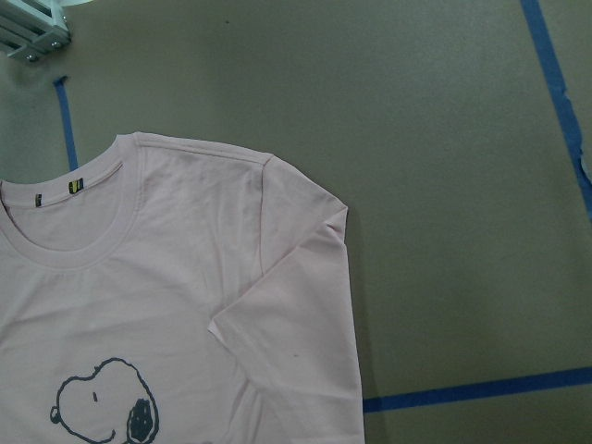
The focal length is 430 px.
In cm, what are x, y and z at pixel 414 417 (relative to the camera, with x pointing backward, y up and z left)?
(-29.3, -13.5, -8.1)

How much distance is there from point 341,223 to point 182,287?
0.146 m

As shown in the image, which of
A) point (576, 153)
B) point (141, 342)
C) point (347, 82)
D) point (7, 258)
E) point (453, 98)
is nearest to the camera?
point (576, 153)

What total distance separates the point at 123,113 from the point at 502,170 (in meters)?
0.322

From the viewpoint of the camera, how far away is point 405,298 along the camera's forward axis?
0.300m

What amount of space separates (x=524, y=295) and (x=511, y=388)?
0.198 feet

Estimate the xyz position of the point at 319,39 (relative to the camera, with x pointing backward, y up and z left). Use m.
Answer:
(-0.334, 0.142, -0.017)

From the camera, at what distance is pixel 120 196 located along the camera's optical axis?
386mm

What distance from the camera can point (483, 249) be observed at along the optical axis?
286 mm

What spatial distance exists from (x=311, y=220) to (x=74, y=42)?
0.302m

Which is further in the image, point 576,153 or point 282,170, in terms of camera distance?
point 282,170

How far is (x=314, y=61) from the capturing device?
0.335 m

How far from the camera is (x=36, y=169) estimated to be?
0.424 meters

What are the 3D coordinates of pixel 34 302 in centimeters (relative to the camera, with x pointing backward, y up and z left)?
(-41.3, -8.0, 25.4)

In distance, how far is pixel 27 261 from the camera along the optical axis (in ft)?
1.379

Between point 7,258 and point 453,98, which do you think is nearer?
point 453,98

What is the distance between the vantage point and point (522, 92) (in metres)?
0.284

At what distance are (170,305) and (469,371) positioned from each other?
23.6cm

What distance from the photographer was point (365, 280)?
310 mm

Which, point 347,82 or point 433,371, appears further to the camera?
point 347,82

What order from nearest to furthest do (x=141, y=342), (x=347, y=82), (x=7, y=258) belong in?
(x=347, y=82) < (x=141, y=342) < (x=7, y=258)

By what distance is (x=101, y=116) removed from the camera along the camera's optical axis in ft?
1.316

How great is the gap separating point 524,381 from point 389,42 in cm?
25.1
